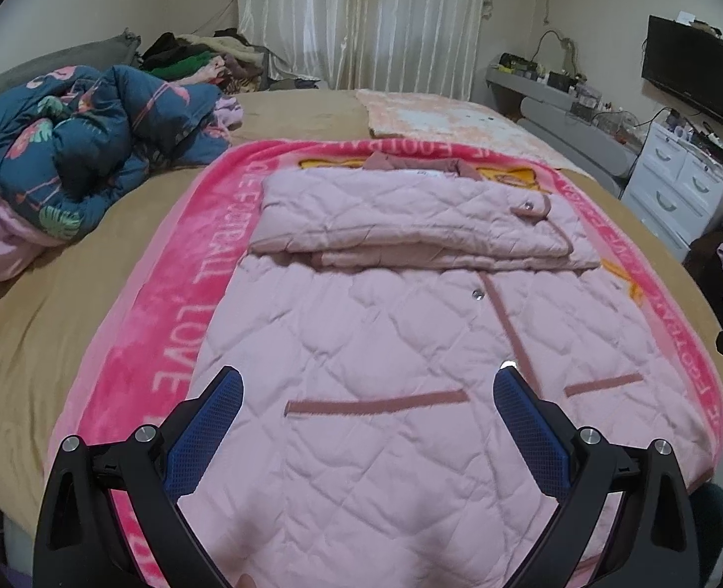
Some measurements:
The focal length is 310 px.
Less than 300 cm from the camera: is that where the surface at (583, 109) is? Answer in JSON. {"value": true}
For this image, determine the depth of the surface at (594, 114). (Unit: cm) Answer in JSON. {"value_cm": 140.0}
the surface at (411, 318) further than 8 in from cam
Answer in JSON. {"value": true}
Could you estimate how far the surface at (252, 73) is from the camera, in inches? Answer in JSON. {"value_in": 71.3}
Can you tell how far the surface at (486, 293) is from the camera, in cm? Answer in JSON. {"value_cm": 33.2}
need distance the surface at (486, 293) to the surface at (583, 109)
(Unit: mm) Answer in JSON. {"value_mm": 2319}
